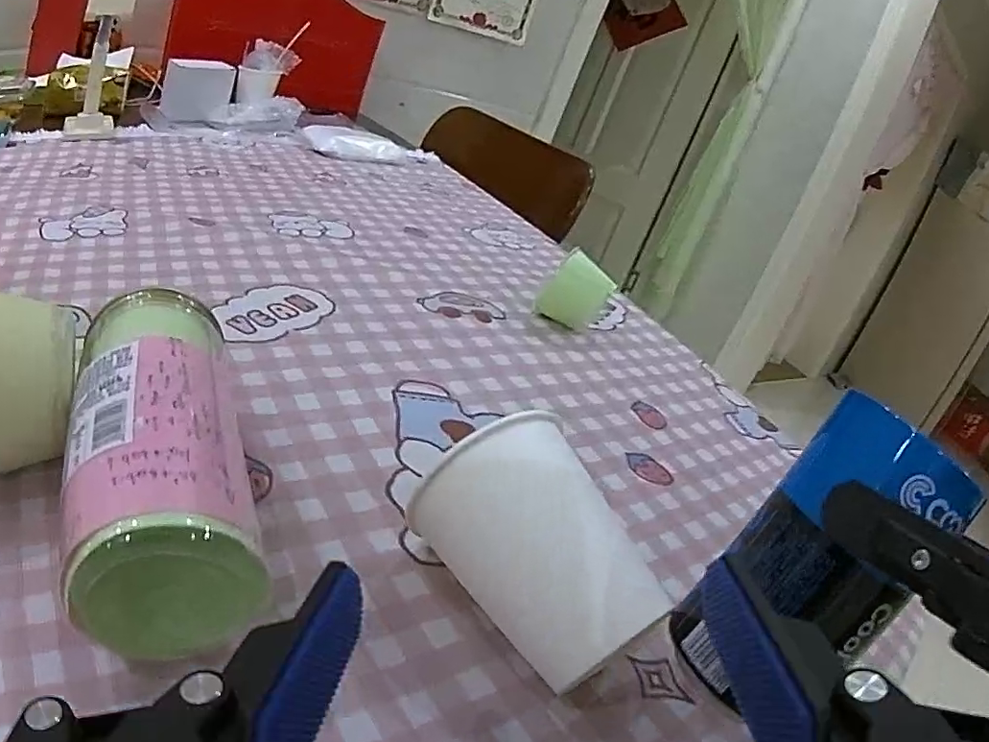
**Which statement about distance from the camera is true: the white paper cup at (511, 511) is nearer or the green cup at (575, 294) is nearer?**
the white paper cup is nearer

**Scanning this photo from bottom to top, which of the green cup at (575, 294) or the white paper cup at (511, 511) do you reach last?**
the green cup

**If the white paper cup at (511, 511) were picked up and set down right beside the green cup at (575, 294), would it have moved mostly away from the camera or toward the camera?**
away from the camera

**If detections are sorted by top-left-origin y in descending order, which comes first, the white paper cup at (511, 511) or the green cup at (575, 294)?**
the white paper cup

